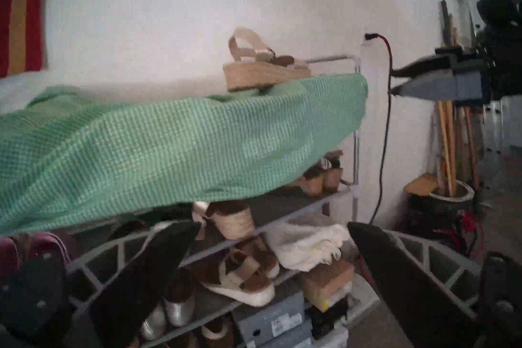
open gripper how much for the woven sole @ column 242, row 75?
50 millimeters

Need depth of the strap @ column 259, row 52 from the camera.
456 millimeters

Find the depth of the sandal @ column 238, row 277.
500 millimeters

